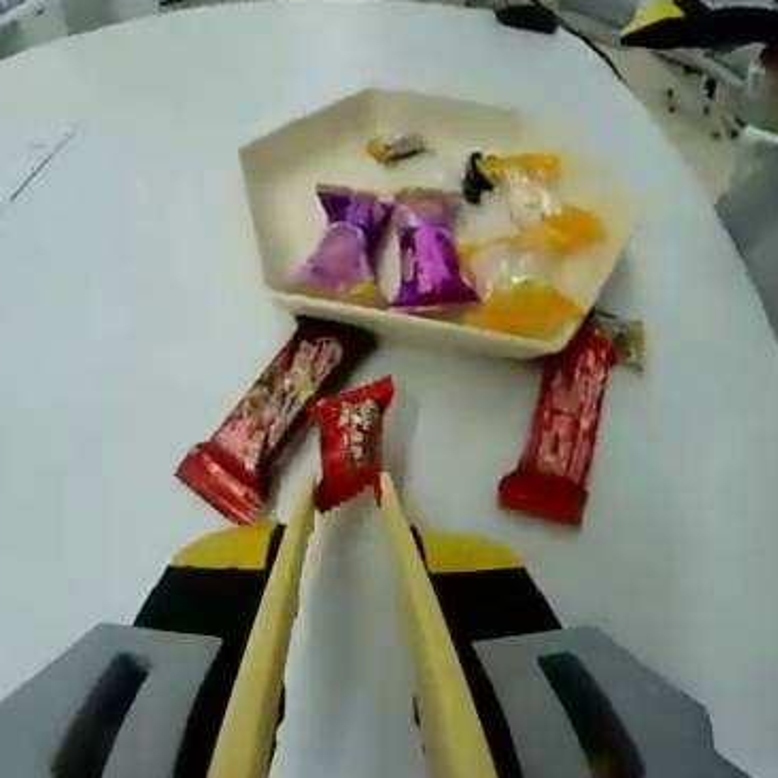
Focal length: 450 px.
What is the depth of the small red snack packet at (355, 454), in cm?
15.4
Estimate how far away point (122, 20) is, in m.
2.92
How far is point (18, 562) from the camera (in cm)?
13.9
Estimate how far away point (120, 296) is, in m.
0.22
